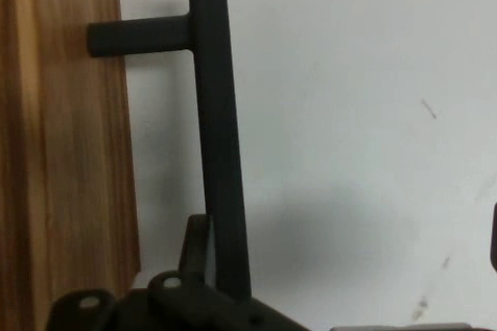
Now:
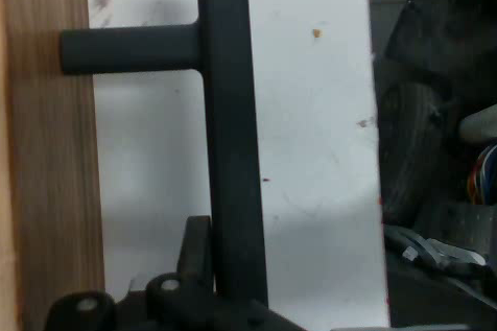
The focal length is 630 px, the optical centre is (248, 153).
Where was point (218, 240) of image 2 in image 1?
moved
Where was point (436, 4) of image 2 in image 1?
out of view
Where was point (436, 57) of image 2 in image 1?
out of view
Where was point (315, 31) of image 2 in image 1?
out of view
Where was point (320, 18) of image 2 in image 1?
out of view
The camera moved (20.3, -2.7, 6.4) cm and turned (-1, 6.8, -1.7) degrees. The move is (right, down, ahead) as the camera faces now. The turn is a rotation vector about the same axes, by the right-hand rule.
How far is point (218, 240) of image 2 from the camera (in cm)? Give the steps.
In image 1: it moved, so can't triangulate
Depth ≈ 16.6 cm
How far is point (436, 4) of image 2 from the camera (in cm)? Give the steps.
In image 1: out of view, so can't triangulate
Depth ≈ 68.5 cm
